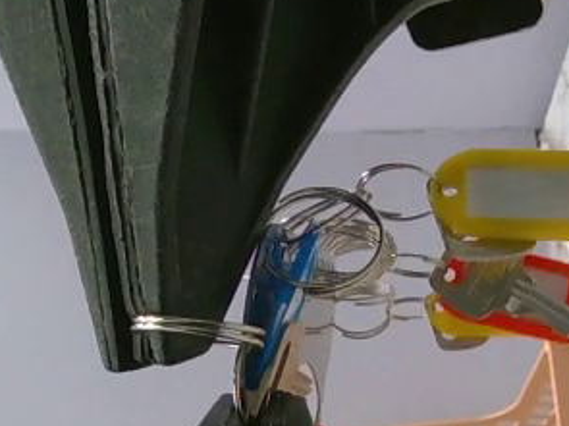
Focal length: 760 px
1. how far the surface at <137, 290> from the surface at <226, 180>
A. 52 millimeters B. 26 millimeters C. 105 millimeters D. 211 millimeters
B.
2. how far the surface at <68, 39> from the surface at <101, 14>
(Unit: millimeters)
8 millimeters
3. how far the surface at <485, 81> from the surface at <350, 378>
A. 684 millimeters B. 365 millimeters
B.
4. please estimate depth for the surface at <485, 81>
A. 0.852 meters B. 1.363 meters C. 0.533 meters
A.
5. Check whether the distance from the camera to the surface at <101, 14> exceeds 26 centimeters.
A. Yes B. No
B.
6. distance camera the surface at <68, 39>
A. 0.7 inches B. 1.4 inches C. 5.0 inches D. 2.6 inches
C.
